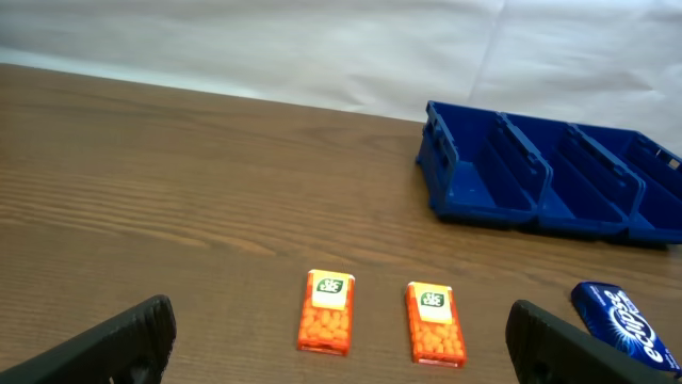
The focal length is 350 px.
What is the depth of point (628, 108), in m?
0.551
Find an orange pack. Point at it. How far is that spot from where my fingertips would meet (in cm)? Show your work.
Where the fingertips would meet: at (334, 321), depth ≈ 9.6 cm
Orange pack: at (327, 303), depth ≈ 26.3 cm
Ahead = object depth - fingertip depth = 26.3 - 9.6 = 16.7 cm
Right of the fingertips ≈ -0.5 cm
Down from the fingertips ≈ 4.8 cm
Straight-line distance = √(ahead² + right² + down²) = √(16.7² + (-0.5)² + 4.8²) = 17.4 cm
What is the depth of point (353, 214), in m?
0.368
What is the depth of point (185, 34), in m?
0.517
